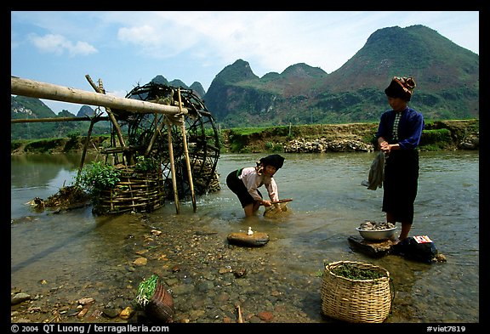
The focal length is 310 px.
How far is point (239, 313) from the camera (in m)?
3.281
